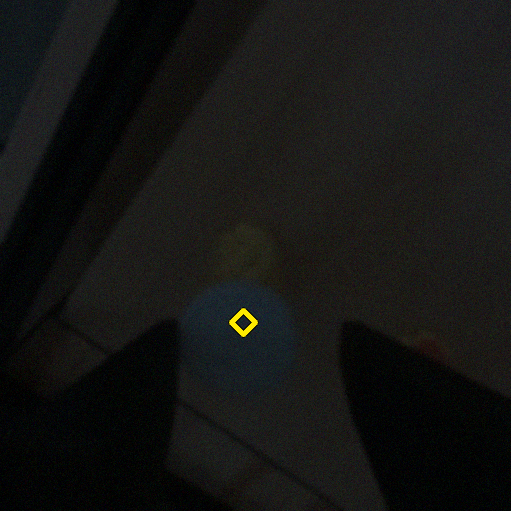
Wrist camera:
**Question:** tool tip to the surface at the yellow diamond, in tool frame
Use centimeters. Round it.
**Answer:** Left by 1 cm, up by 1 cm and back by 1 cm

